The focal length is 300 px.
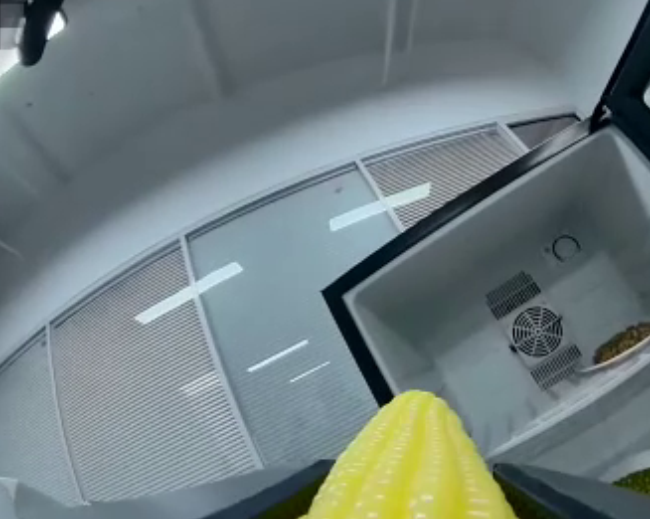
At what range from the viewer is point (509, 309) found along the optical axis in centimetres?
41.2

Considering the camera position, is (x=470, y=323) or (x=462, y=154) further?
(x=462, y=154)

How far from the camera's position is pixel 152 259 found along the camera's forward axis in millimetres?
1800

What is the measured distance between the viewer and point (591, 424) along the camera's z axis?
29.0 cm

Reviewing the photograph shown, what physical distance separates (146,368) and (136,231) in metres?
0.900

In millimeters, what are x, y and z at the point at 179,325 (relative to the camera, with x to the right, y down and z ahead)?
(-766, 314, 1550)

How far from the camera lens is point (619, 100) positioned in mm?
199

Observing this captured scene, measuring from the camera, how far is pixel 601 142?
244 mm

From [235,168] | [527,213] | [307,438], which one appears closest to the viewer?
[527,213]

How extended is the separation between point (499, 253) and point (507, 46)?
10.793 ft

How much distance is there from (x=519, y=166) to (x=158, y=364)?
5.631 ft

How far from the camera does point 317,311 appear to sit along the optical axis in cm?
145.1

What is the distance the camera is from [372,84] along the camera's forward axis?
7.465 feet

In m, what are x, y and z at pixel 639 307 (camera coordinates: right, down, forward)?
(0.465, 0.050, 0.291)

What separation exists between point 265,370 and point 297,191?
3.383 ft

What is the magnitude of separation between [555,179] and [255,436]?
139.9 cm

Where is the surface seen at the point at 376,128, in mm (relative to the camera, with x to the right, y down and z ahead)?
(316, -901, 2016)

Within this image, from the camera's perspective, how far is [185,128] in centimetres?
233.6

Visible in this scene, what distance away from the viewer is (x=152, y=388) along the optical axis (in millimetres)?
1412

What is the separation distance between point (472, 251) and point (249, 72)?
2.653 m

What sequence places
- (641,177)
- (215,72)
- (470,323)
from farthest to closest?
(215,72) → (470,323) → (641,177)

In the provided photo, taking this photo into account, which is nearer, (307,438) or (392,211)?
(307,438)

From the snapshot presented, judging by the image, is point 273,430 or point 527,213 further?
point 273,430
